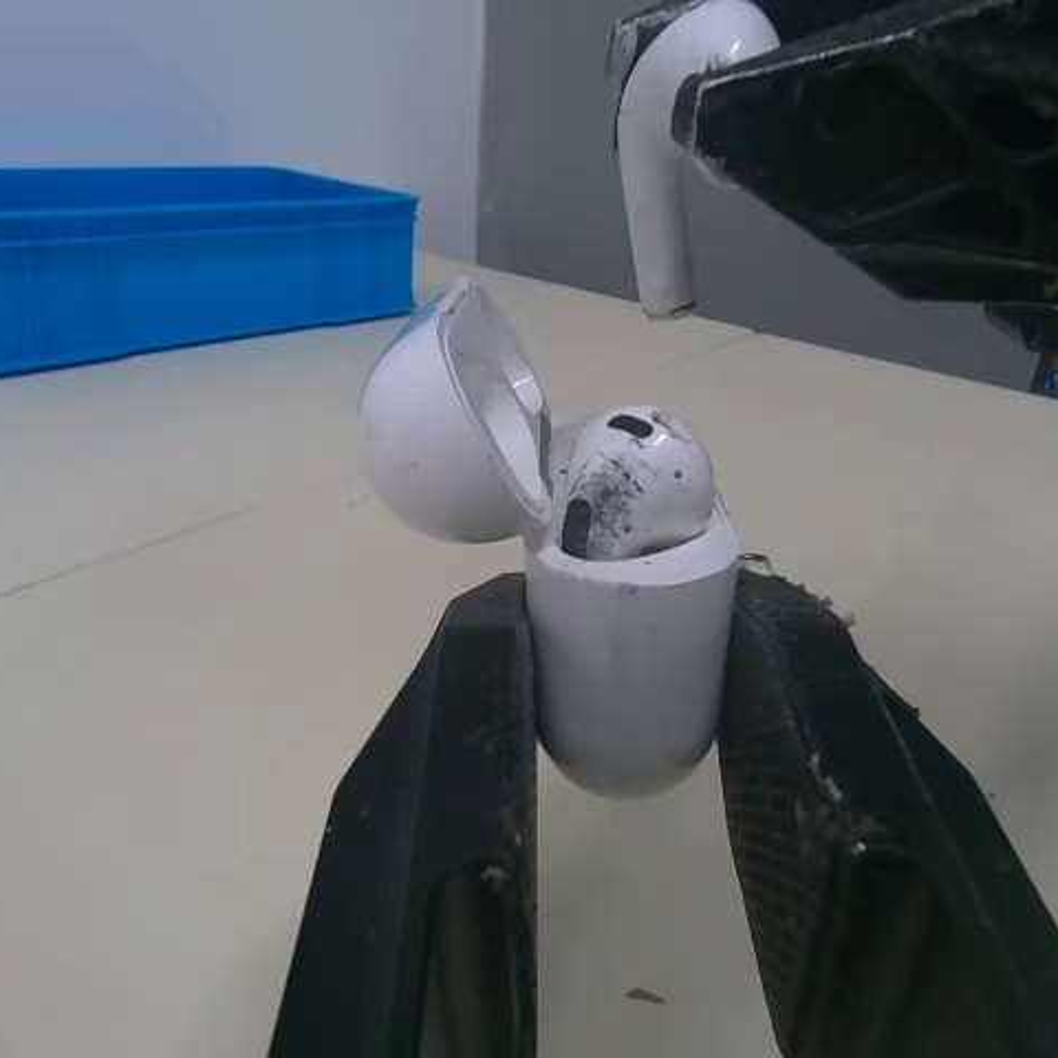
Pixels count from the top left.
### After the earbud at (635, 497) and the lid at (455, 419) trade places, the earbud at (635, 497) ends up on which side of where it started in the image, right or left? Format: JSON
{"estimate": "left"}

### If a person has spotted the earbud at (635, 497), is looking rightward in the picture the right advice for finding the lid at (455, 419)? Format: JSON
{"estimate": "no"}

